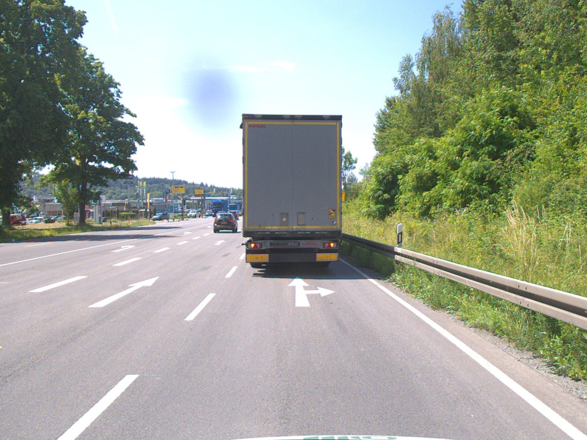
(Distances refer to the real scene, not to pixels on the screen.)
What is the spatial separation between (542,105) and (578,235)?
47.6 feet

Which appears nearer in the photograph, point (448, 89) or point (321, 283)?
point (321, 283)

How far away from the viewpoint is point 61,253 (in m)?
22.8

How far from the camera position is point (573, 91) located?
799 inches

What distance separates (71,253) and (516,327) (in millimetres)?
19446

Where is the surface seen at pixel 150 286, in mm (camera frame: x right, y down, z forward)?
(-3142, 1391, 13167)

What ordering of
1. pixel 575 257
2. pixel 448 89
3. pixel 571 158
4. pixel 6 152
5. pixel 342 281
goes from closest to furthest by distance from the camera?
pixel 575 257, pixel 342 281, pixel 571 158, pixel 448 89, pixel 6 152

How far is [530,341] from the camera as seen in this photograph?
22.0 feet

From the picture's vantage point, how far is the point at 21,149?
3812 cm

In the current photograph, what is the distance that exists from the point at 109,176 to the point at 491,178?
56.3m

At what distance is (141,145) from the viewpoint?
64.1m

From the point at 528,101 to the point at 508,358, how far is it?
59.1 feet

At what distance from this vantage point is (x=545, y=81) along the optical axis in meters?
25.8

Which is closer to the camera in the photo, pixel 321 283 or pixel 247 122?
pixel 321 283

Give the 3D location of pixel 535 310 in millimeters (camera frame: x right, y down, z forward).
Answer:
(2790, 994, 6733)

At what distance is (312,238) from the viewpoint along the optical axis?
17.7 metres

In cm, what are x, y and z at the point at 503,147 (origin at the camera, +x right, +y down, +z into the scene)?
(788, -260, 2187)

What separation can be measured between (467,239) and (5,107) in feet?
121

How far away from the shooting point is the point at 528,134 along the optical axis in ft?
71.1

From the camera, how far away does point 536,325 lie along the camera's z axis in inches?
257

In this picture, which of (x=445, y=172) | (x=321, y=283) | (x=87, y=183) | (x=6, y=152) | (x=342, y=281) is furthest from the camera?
(x=87, y=183)

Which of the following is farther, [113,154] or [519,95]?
[113,154]

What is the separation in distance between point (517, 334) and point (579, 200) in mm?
9506
